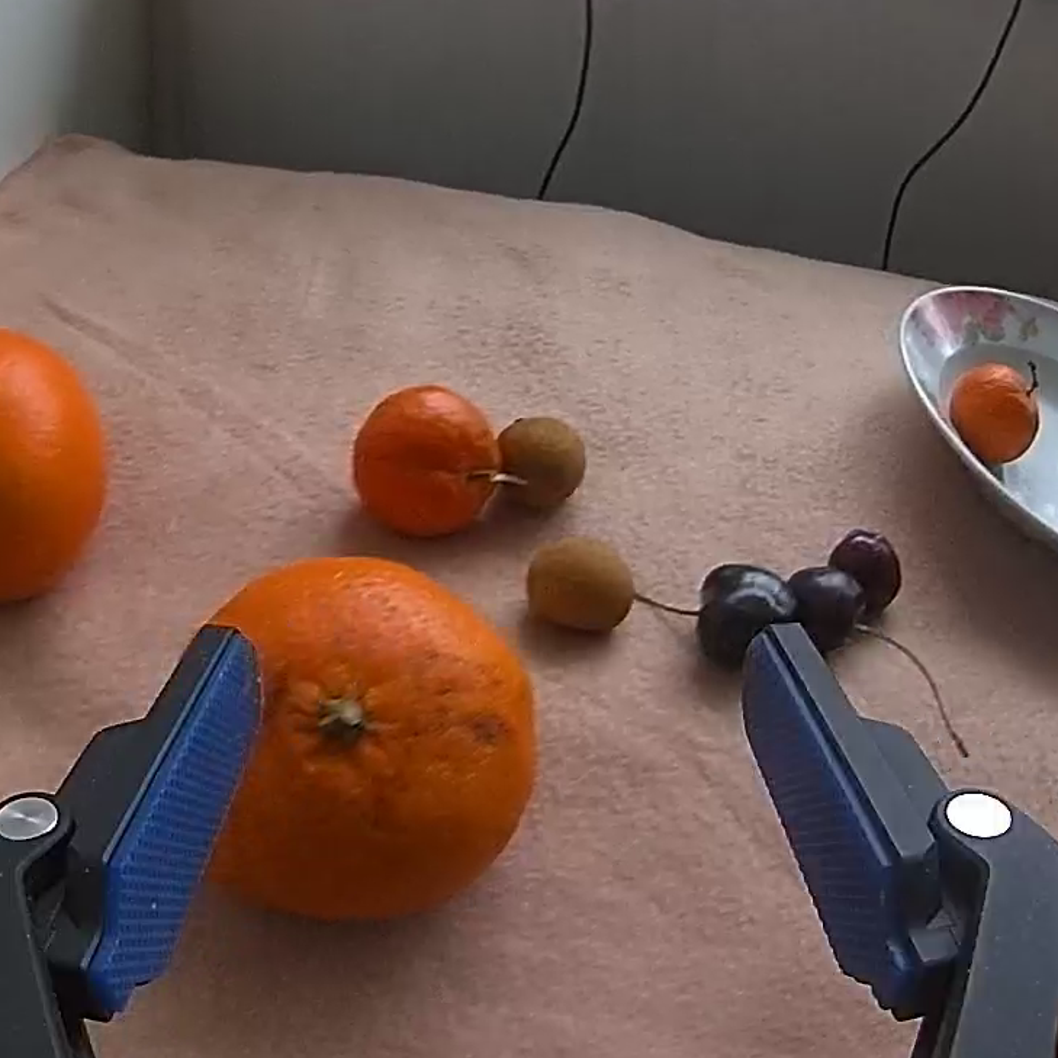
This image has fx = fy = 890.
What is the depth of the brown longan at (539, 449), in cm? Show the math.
Physical size ≈ 2.7 cm
Edge pixels: (523, 417), (565, 501)
Apparent size = √((565 − 523)² + (501 − 417)²) = 94 px
Distance = focal length × physical size / apparent size = 890 × 2.7 / 94 = 25.6 cm
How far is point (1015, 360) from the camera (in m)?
0.350
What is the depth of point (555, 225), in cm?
39.4
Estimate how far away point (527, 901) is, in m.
0.165
